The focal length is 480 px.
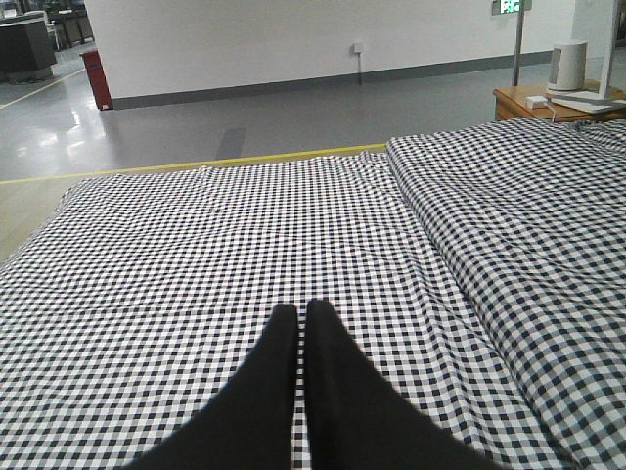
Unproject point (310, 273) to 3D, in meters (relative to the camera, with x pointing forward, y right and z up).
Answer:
(0.954, 0.018, -0.117)

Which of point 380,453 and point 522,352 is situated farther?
point 522,352

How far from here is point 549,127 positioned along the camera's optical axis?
4.248 ft

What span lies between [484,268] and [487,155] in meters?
0.513

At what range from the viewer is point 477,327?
75.3 cm

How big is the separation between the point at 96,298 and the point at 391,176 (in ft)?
2.598

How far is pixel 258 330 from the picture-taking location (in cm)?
81.3

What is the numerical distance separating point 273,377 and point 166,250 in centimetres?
106.9

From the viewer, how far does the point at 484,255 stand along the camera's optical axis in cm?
82.4

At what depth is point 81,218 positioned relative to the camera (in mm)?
1324

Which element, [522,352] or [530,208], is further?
[530,208]

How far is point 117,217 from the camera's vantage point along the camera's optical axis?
1.302 meters

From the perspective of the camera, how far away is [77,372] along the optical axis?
766mm

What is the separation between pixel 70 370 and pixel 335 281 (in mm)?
469

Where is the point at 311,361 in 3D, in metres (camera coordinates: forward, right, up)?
(0.096, 0.002, -0.029)

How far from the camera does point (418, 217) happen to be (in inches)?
42.74

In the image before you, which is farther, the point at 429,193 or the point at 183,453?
the point at 429,193
